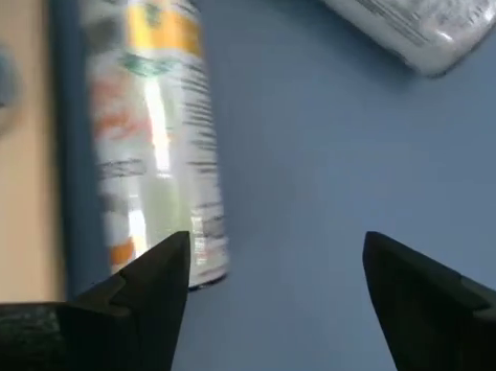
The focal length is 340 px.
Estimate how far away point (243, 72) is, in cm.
20.6
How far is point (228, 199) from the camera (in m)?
0.20
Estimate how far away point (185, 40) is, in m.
0.16
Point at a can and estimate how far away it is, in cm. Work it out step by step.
Position in the image: (145, 64)
Edges: (96, 149), (215, 135)
Apparent size = sqrt((215 - 96)^2 + (149 - 135)^2) = 120 px
Real size: about 5.4 cm
Distance from the camera = focal length * real size / apparent size = 340 * 5.4 / 120 = 15.3 cm
